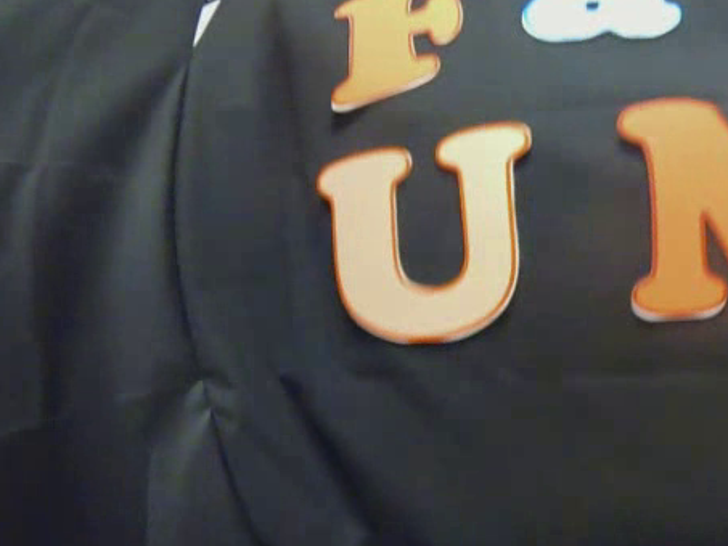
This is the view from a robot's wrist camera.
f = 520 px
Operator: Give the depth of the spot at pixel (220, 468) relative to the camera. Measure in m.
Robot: 0.729m
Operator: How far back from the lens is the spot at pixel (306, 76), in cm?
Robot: 81.8cm
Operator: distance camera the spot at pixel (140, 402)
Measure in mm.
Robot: 670mm
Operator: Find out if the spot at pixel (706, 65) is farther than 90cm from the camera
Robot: No
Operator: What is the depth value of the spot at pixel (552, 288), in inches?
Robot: 22.6in
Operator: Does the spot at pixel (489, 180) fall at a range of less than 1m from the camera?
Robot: Yes
